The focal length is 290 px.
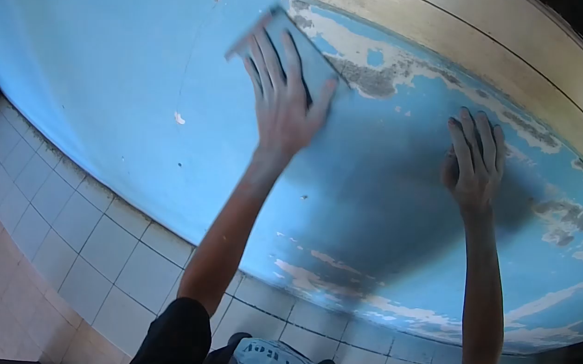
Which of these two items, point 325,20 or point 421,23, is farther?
point 325,20

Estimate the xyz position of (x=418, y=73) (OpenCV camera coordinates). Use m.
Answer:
(0.140, -0.117, 0.274)

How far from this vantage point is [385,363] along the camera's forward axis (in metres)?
1.273

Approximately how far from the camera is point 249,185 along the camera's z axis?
364 millimetres

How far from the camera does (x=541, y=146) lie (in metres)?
0.257

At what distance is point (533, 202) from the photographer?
1.076ft

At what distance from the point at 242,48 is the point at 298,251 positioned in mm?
664

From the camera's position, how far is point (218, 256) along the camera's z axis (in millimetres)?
355

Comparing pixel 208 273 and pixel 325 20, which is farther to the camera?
pixel 208 273

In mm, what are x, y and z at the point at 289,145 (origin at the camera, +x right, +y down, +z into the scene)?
(-3, -46, 362)

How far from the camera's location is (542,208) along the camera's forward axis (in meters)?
0.327

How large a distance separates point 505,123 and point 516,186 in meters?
0.125

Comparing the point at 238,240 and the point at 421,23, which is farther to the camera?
the point at 238,240

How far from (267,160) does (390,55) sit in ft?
0.645

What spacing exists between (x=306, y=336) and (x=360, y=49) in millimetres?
1417

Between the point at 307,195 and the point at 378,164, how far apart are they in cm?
19.5

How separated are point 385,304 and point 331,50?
1.012 meters

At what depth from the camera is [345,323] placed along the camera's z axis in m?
1.406

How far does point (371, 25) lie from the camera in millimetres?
255

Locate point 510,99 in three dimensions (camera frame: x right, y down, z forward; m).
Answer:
(0.246, -0.087, 0.240)

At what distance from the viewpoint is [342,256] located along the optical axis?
77.4 cm
